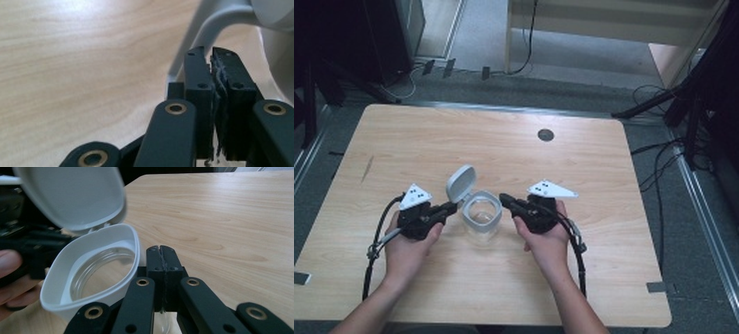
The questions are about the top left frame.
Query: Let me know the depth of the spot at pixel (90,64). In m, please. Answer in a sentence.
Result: By my estimate, the spot at pixel (90,64) is 0.178 m from the camera.
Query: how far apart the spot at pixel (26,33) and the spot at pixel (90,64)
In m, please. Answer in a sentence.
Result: In the real scene, the spot at pixel (26,33) and the spot at pixel (90,64) are separated by 0.050 m, point to point.
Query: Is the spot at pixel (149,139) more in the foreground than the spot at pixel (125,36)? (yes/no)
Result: Yes.
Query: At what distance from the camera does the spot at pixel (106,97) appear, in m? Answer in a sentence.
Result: In this image, the depth of the spot at pixel (106,97) is roughly 0.165 m.
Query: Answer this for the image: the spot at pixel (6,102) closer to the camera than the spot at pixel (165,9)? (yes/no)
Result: Yes.
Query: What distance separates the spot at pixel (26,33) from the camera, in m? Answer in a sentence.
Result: The spot at pixel (26,33) has a depth from the camera of 0.186 m.
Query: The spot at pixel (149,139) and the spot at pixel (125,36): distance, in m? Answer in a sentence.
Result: Taking depth into account, the spot at pixel (149,139) and the spot at pixel (125,36) are 0.143 m apart.
